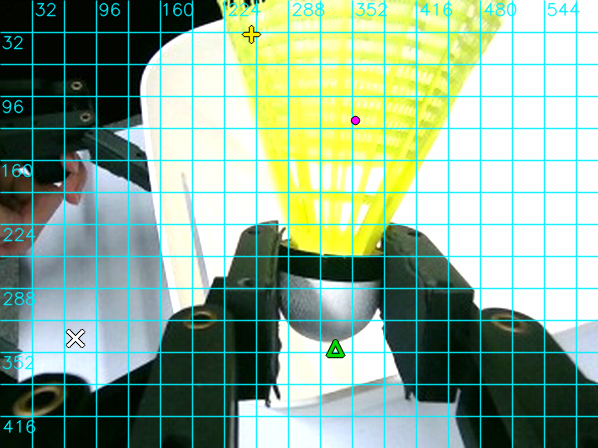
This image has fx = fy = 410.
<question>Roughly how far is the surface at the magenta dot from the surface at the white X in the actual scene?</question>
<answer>278 millimeters</answer>
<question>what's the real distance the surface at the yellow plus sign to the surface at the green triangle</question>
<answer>221 millimeters</answer>
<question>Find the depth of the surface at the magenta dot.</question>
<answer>79 millimeters</answer>
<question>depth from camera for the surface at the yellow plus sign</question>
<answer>78 millimeters</answer>
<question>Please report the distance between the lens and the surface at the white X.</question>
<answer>278 millimeters</answer>
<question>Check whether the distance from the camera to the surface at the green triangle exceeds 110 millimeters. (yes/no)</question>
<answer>Yes</answer>
